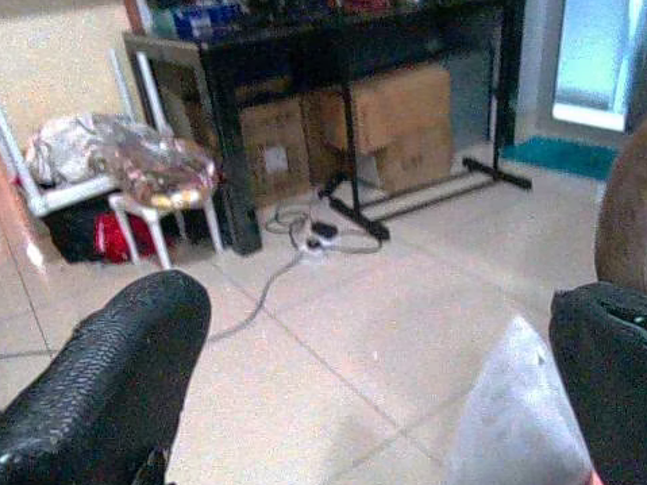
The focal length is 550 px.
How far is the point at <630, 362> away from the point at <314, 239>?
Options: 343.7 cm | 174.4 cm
174.4 cm
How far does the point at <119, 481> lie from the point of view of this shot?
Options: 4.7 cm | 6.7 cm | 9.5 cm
6.7 cm
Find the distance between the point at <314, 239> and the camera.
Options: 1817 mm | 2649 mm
1817 mm
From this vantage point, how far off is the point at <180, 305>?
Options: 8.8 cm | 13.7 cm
8.8 cm
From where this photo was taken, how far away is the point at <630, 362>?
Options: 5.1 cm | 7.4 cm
7.4 cm
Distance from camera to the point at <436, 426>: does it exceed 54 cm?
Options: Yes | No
Yes
